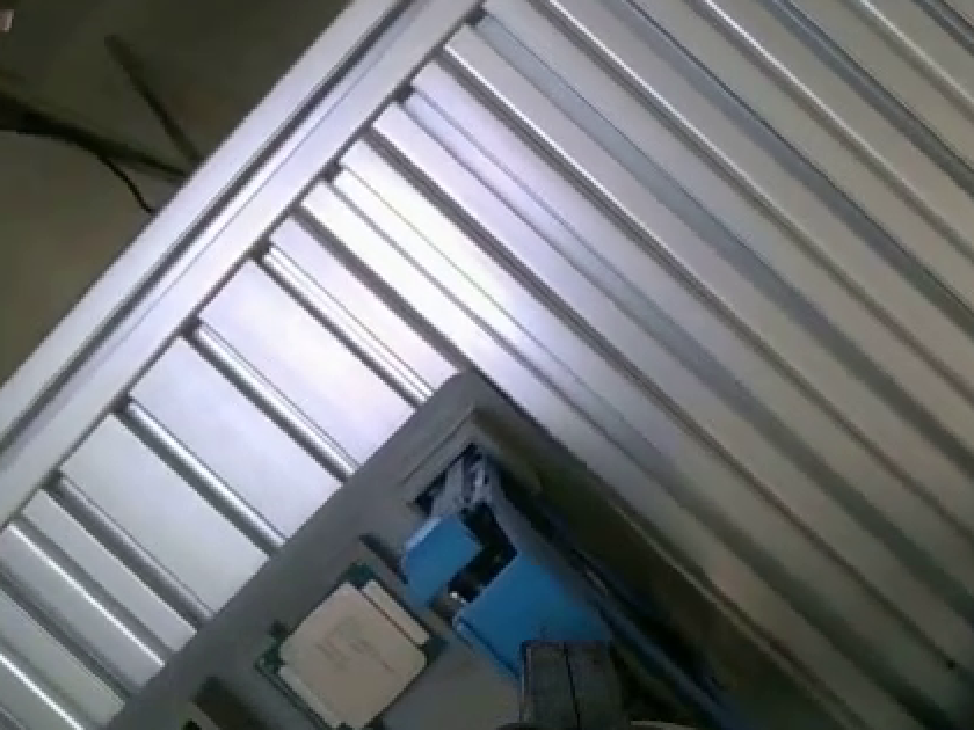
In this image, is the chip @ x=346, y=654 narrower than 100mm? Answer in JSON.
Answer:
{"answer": true}
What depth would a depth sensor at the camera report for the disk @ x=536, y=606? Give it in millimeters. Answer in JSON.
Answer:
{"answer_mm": 181}
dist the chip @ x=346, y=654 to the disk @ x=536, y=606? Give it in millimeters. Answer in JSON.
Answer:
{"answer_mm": 162}
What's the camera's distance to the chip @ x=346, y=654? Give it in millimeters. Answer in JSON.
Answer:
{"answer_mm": 318}
